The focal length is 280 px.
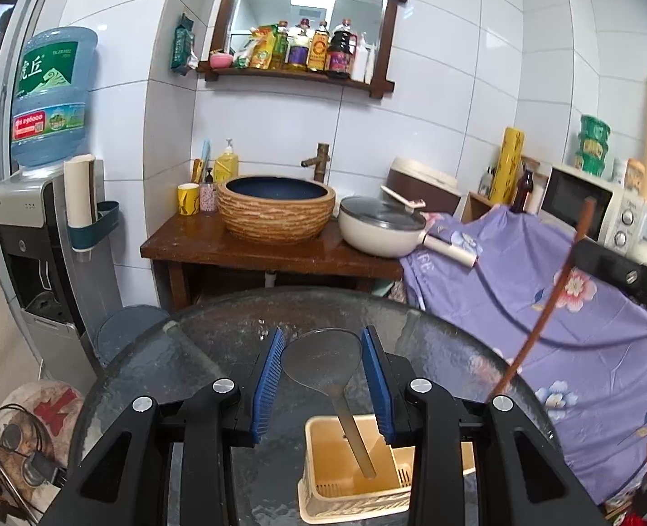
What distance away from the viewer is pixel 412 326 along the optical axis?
57.2cm

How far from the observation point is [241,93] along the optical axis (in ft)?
3.032

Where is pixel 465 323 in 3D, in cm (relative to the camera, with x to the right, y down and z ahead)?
(42.4, 18.2, 74.0)

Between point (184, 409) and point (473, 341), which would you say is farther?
point (473, 341)

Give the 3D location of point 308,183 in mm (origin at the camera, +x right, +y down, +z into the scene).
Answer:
(-54, -294, 1000)

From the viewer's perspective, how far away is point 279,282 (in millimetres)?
1037

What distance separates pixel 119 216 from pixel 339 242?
0.734 metres

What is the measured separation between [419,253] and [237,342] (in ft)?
2.040

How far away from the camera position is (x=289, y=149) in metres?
1.057

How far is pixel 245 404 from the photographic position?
2.91 inches

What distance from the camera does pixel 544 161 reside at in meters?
0.879

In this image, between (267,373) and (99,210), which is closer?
(267,373)

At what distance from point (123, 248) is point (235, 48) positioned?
2.885 ft

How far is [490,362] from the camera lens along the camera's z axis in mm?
483

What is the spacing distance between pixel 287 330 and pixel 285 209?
0.354 meters

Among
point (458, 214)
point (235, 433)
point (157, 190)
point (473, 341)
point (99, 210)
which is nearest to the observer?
point (235, 433)

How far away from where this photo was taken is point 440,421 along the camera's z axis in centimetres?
6.3

